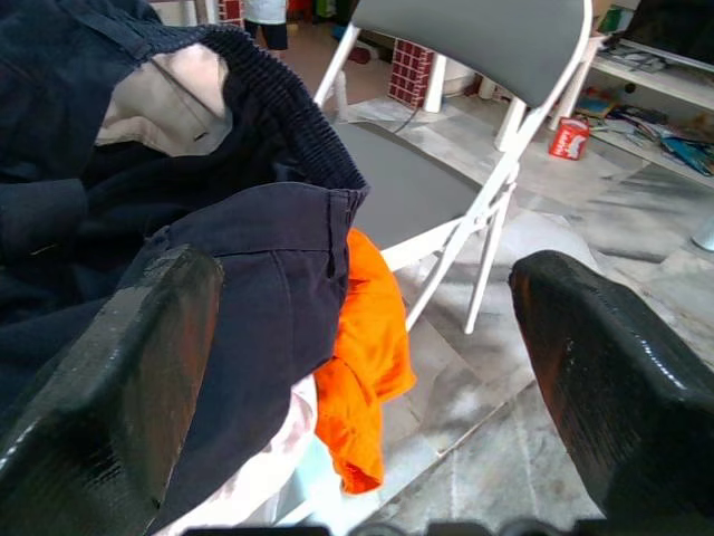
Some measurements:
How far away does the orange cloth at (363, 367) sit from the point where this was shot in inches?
11.3 in
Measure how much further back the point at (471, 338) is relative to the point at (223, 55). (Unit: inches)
32.2 in
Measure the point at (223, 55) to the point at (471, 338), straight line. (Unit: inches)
36.8 in
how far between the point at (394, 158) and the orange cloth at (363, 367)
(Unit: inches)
24.5 in
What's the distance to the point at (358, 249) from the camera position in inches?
12.8 in
